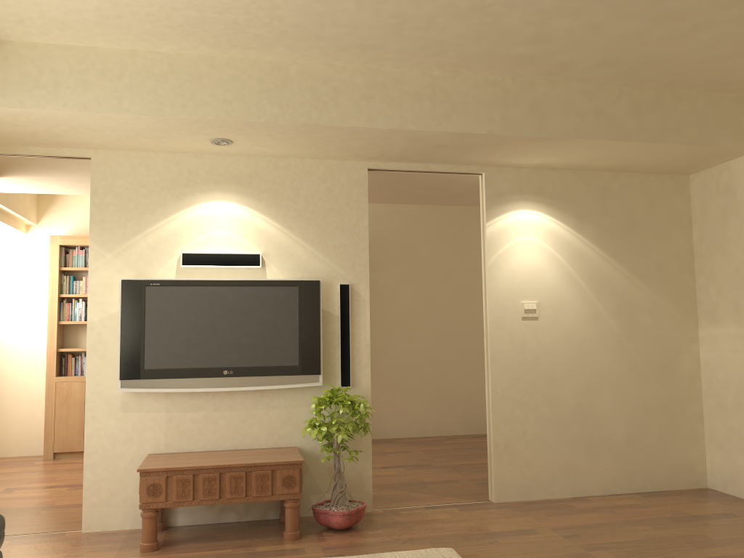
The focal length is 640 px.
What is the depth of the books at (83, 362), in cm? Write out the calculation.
Opposite edges: (83, 353), (82, 375)
True size ≈ 25.4 cm
Size in the image = sqrt((83 - 82)^2 + (375 - 353)^2) = 22 px
Distance from the camera = focal length * true size / size in the image = 640 * 25.4 / 22 = 738.9 cm
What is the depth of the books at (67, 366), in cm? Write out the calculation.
Opposite edges: (67, 354), (67, 376)
True size ≈ 24.7 cm
Size in the image = 376 - 354 = 22 px
Distance from the camera = focal length * true size / size in the image = 640 * 24.7 / 22 = 718.5 cm
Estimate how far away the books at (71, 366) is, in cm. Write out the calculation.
Opposite edges: (71, 353), (70, 376)
True size ≈ 25.0 cm
Size in the image = sqrt((71 - 70)^2 + (376 - 353)^2) = 23 px
Distance from the camera = focal length * true size / size in the image = 640 * 25.0 / 23 = 695.7 cm
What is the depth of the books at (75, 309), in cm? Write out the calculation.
Opposite edges: (75, 299), (74, 321)
True size ≈ 24.4 cm
Size in the image = sqrt((75 - 74)^2 + (321 - 299)^2) = 22 px
Distance from the camera = focal length * true size / size in the image = 640 * 24.4 / 22 = 709.8 cm
